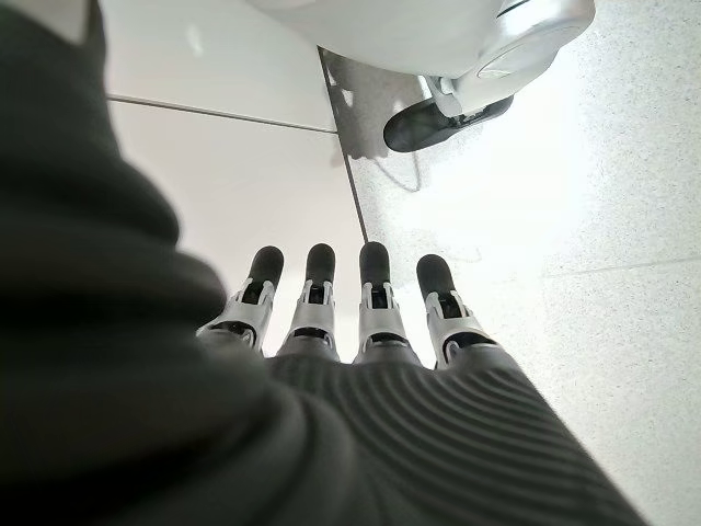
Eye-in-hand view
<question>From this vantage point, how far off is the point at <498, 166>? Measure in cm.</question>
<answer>Around 57 centimetres</answer>
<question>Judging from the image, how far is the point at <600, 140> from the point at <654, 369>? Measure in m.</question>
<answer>Around 0.37 metres</answer>
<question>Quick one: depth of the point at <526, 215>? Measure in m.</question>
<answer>Around 0.57 metres</answer>
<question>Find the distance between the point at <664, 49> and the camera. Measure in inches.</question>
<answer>Around 18 inches</answer>
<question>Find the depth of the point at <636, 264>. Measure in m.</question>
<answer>Around 0.53 metres</answer>
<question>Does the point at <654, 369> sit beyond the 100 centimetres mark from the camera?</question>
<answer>No</answer>
